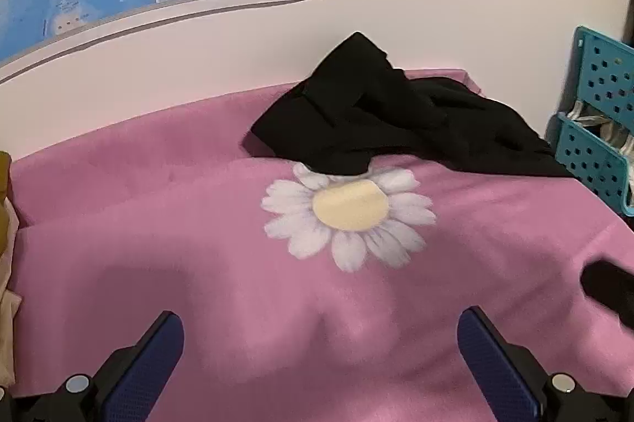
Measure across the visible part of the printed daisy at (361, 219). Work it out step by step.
True size ≈ 11.5 cm
Endpoints: (278, 215), (433, 223)
Size in the image = √((433 − 278)² + (223 − 215)²) = 155 px
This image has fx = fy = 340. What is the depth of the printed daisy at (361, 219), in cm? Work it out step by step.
Depth = focal length × true size / size in the image = 340 × 11.5 / 155 = 25.2 cm
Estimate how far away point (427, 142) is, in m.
0.29
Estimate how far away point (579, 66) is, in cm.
46.9
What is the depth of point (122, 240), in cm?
23.0
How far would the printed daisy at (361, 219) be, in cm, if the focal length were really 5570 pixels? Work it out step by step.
Depth = focal length × true size / size in the image = 5570 × 11.5 / 155 = 413.3 cm
